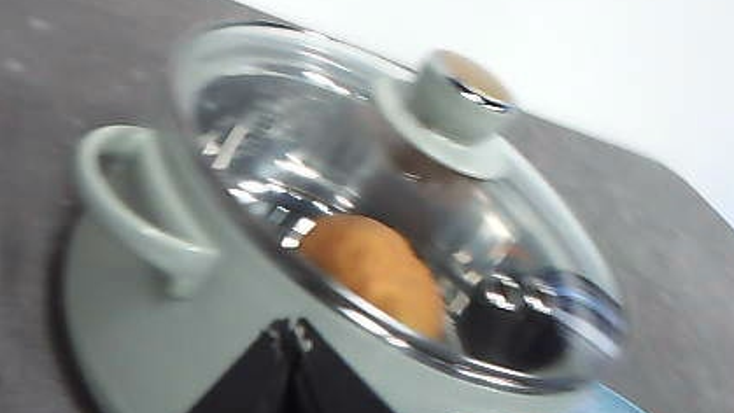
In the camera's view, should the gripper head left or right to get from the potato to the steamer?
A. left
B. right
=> A. left
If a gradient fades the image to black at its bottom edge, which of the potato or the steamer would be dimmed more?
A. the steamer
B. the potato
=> A. the steamer
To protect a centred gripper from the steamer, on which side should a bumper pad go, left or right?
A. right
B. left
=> B. left
